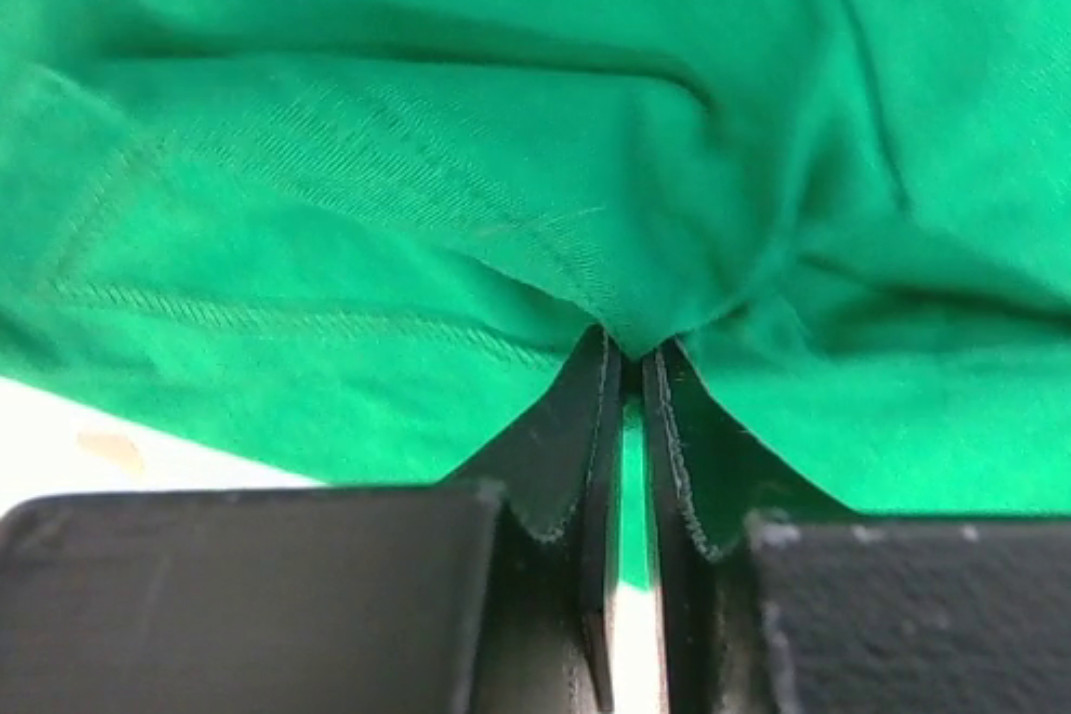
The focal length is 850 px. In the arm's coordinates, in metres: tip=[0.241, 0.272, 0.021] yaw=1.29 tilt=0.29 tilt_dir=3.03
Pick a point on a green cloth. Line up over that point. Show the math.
Green cloth: at (386, 48)
Going straight down, the gripper lands at: (634, 324)
Offset right in the image ≈ -0.037 m
Offset up in the image ≈ 0.052 m
Image right, in the arm's axes = (cos(yaw), sin(yaw)) = (cos(1.29), sin(1.29)) = (0.277, 0.961)
Image up, in the arm's axes = (-sin(yaw), cos(yaw)) = (-0.961, 0.277)
Move = offset right * image right + offset up * image up = -0.037 * (0.277, 0.961) + 0.052 * (-0.961, 0.277) = (-0.060, -0.021) m
Goal = tip + move = (0.241, 0.272) + (-0.060, -0.021) = (0.181, 0.251) m
Distance to move = sqrt((-0.060)^2 + (-0.021)^2) = 0.064 m
Lined up already (within 0.02 m)? 0.064 >= 0.02, so no
